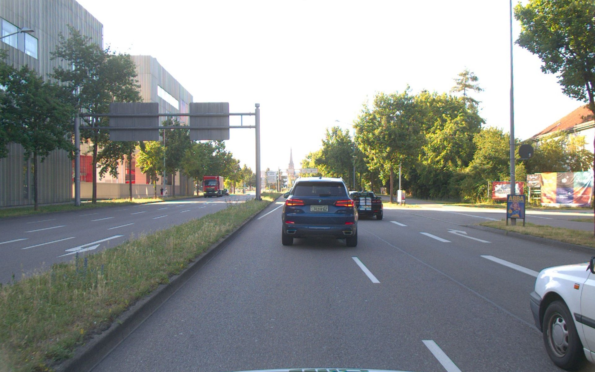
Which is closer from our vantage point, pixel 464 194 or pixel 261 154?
pixel 261 154

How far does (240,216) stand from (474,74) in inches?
2248

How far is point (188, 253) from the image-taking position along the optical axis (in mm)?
9398

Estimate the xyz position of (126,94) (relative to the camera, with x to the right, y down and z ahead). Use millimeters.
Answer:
(-16237, -7739, 46108)

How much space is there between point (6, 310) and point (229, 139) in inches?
1457

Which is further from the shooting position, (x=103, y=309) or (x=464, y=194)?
(x=464, y=194)

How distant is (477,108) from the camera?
6865 centimetres

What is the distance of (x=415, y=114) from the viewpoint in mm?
43069

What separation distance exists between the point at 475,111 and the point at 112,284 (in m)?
60.0

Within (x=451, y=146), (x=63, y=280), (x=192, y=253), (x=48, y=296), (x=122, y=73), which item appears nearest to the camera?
(x=48, y=296)

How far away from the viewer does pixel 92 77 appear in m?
41.8

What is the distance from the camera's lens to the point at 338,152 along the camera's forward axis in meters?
71.0

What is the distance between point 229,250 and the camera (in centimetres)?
1173

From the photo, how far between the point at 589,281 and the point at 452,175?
170 feet

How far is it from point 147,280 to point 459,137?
49.9m

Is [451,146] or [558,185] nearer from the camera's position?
[558,185]

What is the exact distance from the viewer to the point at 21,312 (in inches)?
195

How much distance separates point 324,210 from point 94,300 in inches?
271

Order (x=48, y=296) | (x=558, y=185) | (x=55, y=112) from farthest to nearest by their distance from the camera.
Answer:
(x=558, y=185) > (x=55, y=112) > (x=48, y=296)

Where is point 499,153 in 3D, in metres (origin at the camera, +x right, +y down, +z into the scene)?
(18.62, -2.61, 47.23)

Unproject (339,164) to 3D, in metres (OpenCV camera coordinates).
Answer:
(5.62, -2.66, 75.73)

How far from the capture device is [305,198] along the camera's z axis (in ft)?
38.9

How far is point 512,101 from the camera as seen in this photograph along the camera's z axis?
65.8 feet
